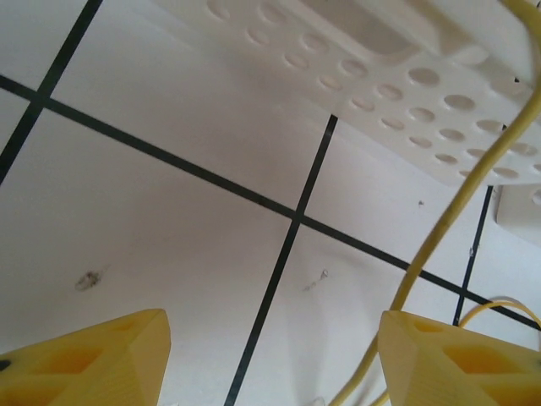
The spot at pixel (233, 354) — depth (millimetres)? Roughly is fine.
126
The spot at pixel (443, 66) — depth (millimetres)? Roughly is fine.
99
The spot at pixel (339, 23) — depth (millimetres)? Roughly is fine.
143
